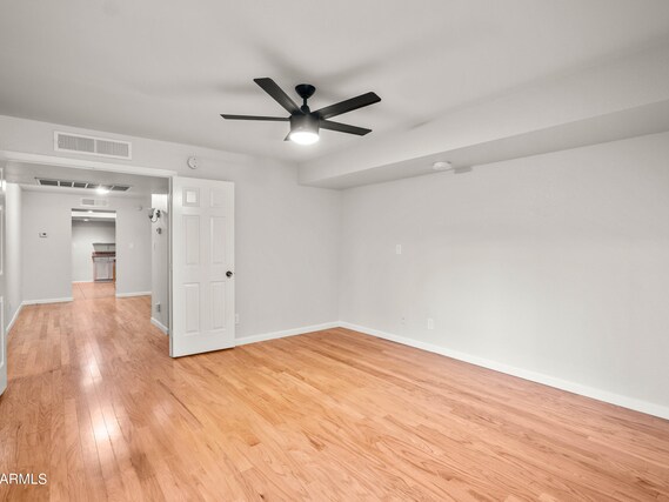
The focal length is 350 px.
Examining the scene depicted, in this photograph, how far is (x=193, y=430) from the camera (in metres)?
2.50

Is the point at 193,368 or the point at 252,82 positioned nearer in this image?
the point at 252,82

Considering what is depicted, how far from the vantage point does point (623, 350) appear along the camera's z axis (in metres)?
2.91

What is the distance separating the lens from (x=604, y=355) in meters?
3.00

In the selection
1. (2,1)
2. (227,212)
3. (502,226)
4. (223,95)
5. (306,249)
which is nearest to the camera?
(2,1)

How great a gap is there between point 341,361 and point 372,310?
135 cm

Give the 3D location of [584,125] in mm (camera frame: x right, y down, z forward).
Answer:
(1833, -921, 2531)

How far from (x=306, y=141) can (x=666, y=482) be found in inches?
123

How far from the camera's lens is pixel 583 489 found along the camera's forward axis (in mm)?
1894

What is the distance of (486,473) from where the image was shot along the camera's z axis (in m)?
2.03

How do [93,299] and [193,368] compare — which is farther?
[93,299]

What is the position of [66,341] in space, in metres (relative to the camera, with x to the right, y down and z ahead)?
(-3.64, 1.23, 4.78)

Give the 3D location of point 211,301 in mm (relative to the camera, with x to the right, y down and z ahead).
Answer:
(-1528, 626, 4335)

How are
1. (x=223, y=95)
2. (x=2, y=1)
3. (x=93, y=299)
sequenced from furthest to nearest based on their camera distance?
(x=93, y=299) → (x=223, y=95) → (x=2, y=1)

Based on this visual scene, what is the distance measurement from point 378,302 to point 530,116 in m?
3.16

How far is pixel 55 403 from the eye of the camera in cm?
291

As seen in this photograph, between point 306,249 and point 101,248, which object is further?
point 101,248

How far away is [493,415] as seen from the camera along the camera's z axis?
8.94 feet

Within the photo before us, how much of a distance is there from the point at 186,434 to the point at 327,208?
3777mm

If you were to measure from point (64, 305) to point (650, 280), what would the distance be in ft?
31.8

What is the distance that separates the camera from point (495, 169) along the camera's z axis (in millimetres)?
3724

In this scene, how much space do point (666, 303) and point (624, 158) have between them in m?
1.22

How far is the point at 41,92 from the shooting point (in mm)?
2762
